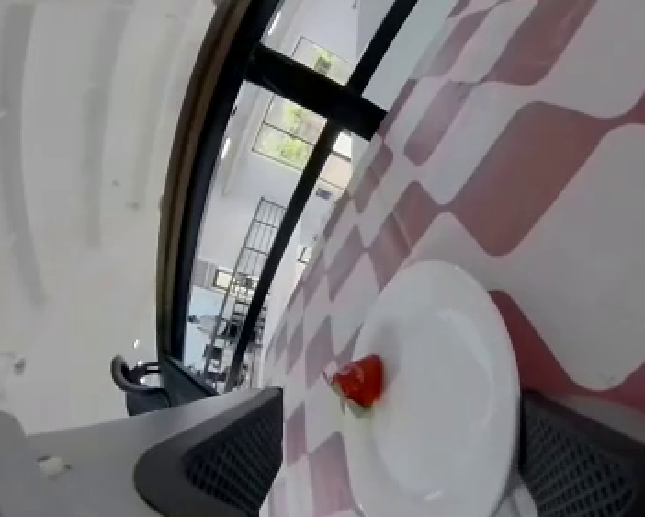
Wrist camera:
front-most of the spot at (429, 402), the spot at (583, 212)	spot at (583, 212)
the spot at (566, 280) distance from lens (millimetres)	79
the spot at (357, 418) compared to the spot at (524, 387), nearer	spot at (524, 387)
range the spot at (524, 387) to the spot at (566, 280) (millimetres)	46
